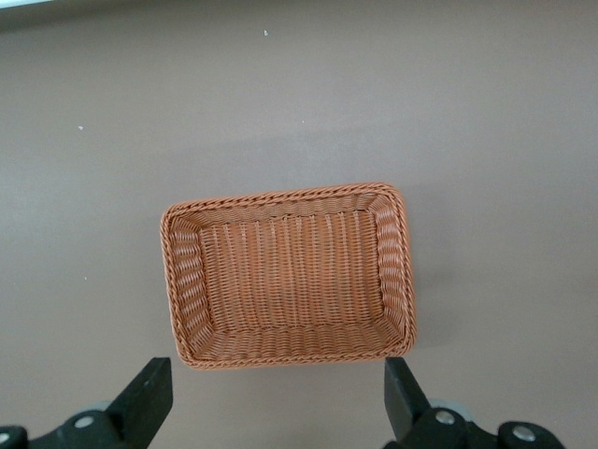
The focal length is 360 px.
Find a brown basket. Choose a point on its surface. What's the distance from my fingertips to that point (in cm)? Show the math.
Where the fingertips would meet: at (279, 365), depth: about 16.4 cm
Brown basket: at (283, 278), depth: about 55.3 cm
Ahead = object depth - fingertip depth = 55.3 - 16.4 = 38.9 cm
Right of the fingertips: about -1.8 cm
Down from the fingertips: about 1.3 cm
Straight-line distance = sqrt(ahead^2 + right^2 + down^2) = sqrt(38.9^2 + (-1.8)^2 + 1.3^2) = 39.0 cm
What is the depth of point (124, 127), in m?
0.559
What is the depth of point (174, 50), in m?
0.543
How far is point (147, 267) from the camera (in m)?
0.576
